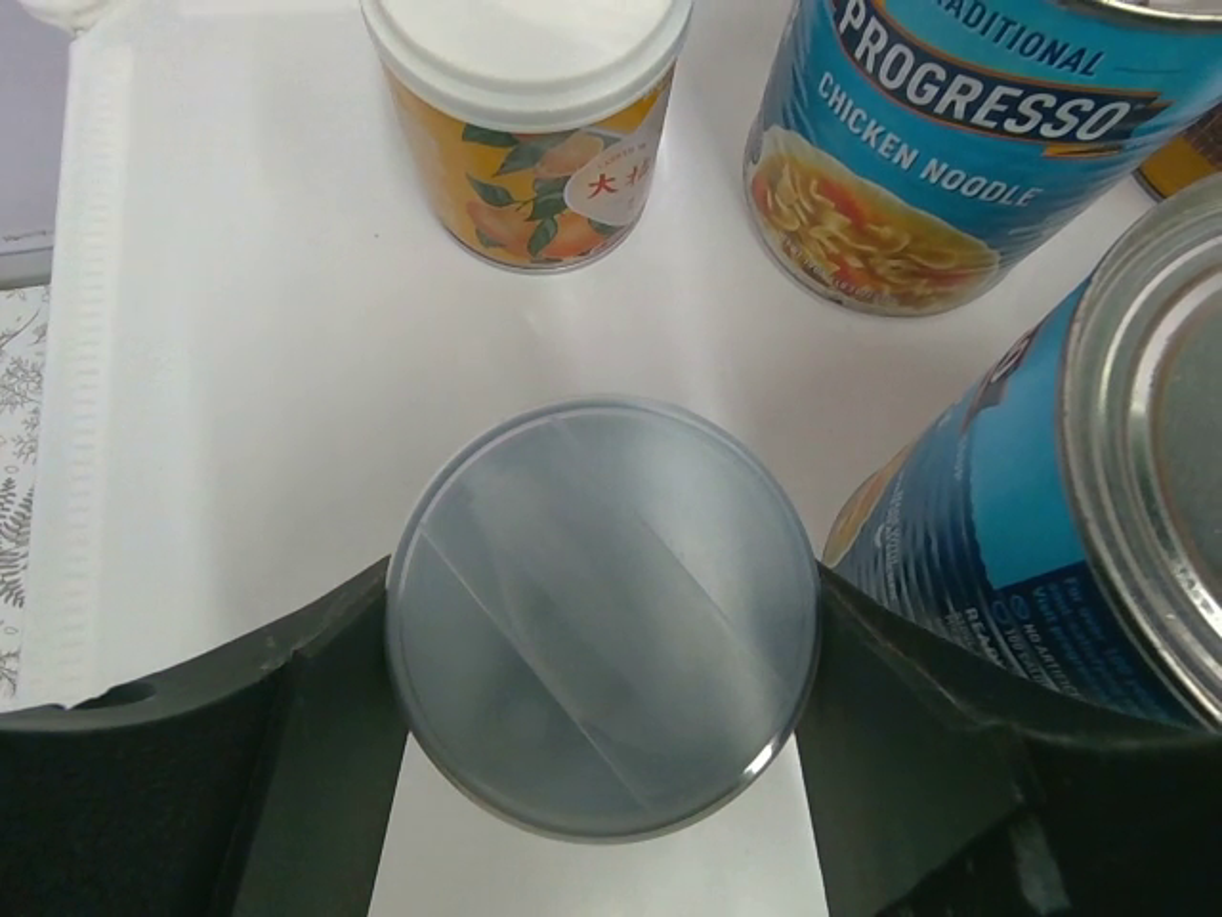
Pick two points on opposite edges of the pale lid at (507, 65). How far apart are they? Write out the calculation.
Actual size ≈ 5.5 cm
Endpoints: (386, 65), (669, 65)
Apparent size = 669 − 386 = 283 px
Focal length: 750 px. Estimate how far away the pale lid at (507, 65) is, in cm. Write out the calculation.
Distance from the camera = focal length × actual size / apparent size = 750 × 5.5 / 283 = 14.6 cm
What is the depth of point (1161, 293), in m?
0.091
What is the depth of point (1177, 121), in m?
0.124
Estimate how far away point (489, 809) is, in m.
0.109
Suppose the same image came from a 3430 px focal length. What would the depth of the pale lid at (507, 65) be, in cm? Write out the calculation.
Distance from the camera = focal length × actual size / apparent size = 3430 × 5.5 / 283 = 66.7 cm
